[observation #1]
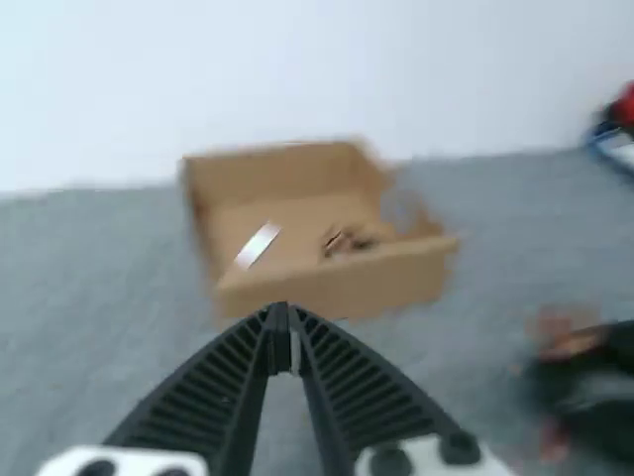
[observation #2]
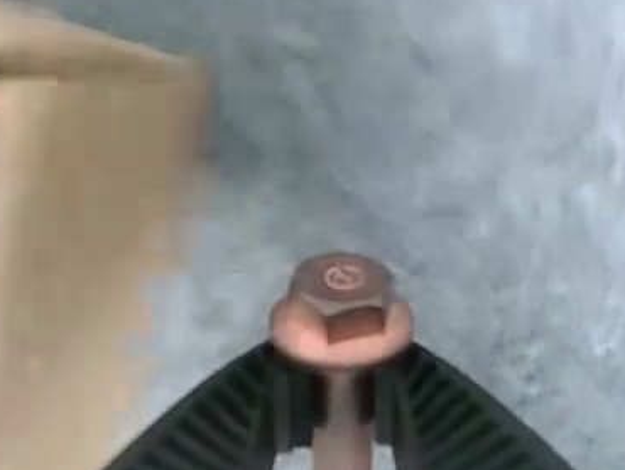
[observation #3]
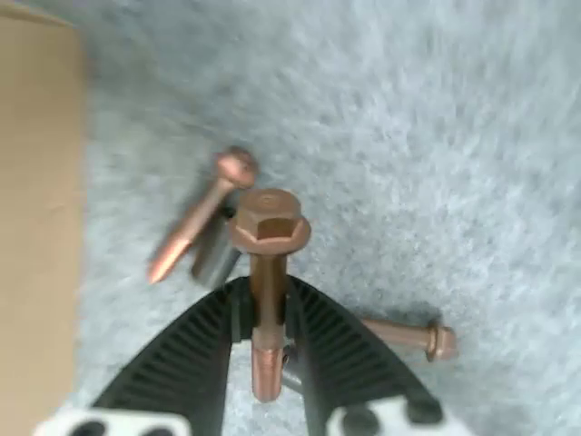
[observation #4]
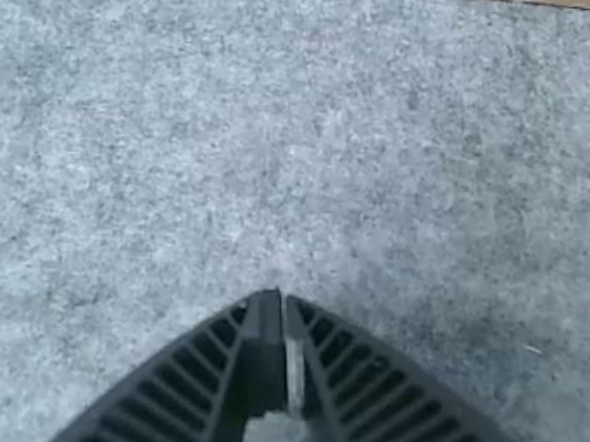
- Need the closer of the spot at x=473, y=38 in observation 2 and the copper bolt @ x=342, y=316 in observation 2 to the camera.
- It looks like the copper bolt @ x=342, y=316 in observation 2 is nearer.
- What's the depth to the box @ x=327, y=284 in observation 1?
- Looks like 31.7 cm.
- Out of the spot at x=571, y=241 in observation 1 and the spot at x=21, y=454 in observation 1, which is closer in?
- the spot at x=21, y=454 in observation 1
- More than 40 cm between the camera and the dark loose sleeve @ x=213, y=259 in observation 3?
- No
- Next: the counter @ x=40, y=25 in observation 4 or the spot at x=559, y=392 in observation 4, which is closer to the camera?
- The spot at x=559, y=392 in observation 4 is closest.
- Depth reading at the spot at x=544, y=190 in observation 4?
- 20.1 cm, roughly.
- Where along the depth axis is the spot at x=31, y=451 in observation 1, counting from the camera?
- Around 25.6 cm.
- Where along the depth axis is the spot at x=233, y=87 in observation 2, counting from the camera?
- Maybe 16.3 cm.
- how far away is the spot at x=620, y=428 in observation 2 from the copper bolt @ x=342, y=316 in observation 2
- I'd say 8.4 cm.
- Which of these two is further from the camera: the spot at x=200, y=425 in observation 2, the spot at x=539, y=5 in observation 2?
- The spot at x=539, y=5 in observation 2 is more distant.
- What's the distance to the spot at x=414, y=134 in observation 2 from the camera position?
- 15.6 cm.
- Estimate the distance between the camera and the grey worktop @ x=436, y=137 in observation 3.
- The camera is 16.9 cm from the grey worktop @ x=436, y=137 in observation 3.
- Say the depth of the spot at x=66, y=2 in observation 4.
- Depth: 21.3 cm.
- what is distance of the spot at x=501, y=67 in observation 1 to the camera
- Estimated at 55.7 cm.
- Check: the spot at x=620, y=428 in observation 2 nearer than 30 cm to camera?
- Yes
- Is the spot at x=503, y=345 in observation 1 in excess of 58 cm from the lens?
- No
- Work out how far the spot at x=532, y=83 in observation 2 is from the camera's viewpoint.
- The depth is 14.9 cm.
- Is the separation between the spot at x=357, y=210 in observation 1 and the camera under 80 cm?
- Yes
